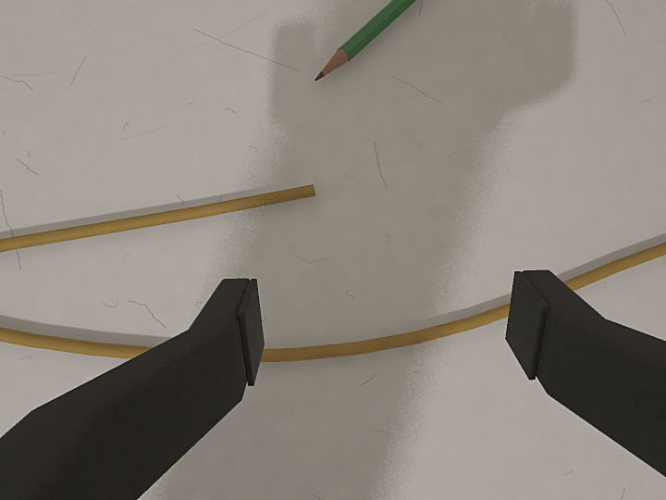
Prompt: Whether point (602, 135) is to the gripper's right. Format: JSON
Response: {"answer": true}

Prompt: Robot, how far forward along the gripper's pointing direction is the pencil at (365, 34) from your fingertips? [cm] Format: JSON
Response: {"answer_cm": 13.6}

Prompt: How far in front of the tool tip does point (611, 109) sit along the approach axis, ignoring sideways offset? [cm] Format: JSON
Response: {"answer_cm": 13.4}

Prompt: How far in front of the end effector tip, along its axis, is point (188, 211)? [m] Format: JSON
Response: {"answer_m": 0.084}

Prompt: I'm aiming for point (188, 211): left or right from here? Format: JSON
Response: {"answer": "left"}

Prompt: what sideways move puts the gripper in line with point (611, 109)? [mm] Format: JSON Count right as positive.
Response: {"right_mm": 125}

